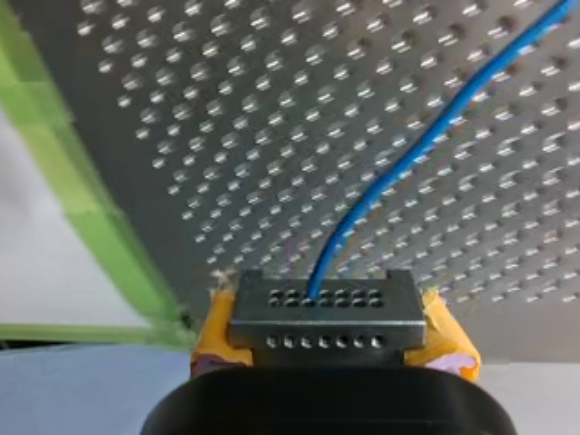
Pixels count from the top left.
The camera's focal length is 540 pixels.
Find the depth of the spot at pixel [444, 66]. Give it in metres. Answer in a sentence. Relative to the camera, the spot at pixel [444, 66] sits at a depth of 0.244 m.
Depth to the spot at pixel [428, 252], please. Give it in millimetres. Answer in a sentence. Relative to the camera, the spot at pixel [428, 252] sits at a depth of 324 mm.
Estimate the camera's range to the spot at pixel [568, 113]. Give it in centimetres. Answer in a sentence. The spot at pixel [568, 113] appears at a camera distance of 24.4 cm.
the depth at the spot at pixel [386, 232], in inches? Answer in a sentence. In this image, the depth of the spot at pixel [386, 232] is roughly 12.6 in.
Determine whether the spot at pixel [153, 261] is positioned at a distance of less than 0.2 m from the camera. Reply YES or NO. NO.
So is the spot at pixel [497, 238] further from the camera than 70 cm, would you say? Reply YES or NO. NO.
